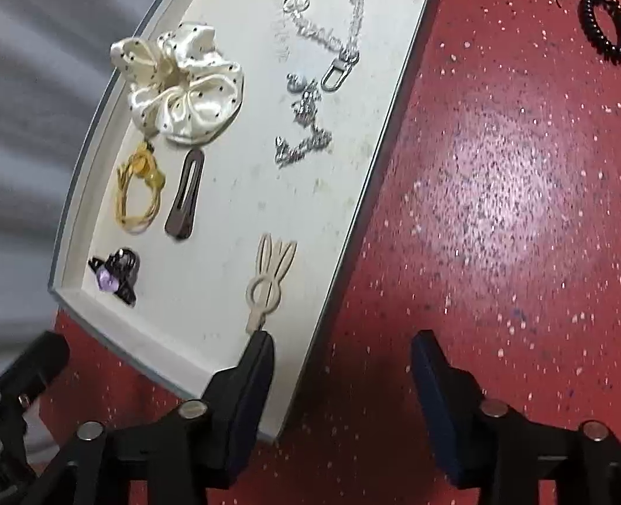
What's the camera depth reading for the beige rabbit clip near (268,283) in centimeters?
19.7 cm
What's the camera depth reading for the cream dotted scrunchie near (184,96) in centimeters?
20.5 cm
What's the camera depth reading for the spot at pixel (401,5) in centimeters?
18.7 cm
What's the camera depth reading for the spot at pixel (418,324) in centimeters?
17.5 cm
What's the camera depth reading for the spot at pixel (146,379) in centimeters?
22.6 cm
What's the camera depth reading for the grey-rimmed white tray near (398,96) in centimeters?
15.5 cm
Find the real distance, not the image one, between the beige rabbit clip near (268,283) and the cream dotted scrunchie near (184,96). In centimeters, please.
13.0 cm
